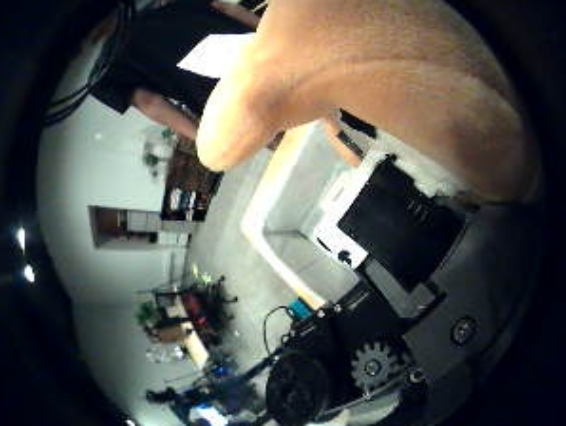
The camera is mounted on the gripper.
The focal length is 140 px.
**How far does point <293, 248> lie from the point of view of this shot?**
12.3 inches or so.

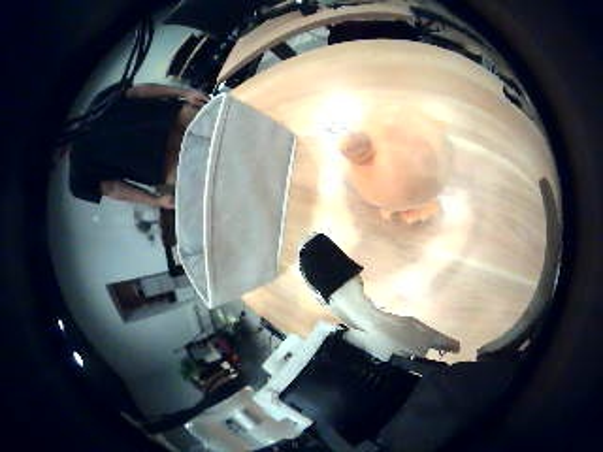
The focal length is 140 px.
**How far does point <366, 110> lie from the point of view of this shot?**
7.0 inches or so.

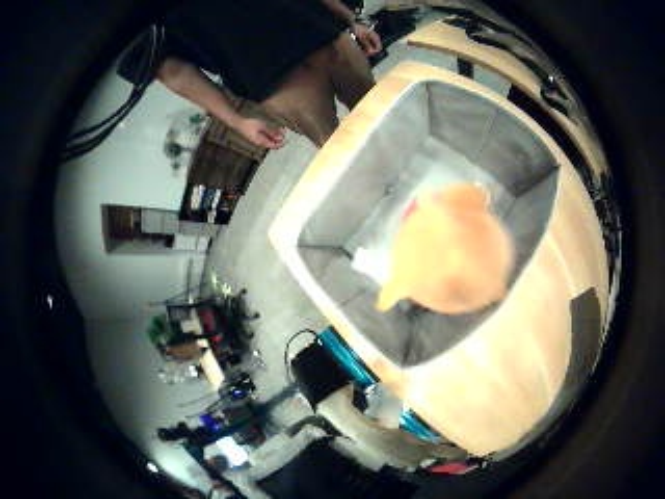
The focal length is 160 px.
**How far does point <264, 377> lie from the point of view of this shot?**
71.3 inches or so.

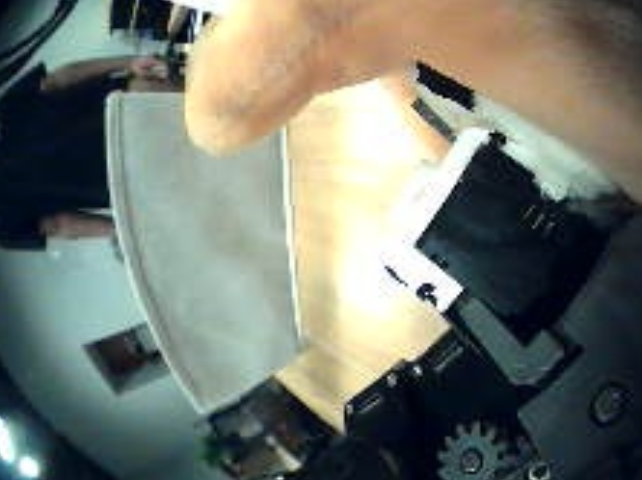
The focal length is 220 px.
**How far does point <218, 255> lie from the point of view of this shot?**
7.1 inches or so.

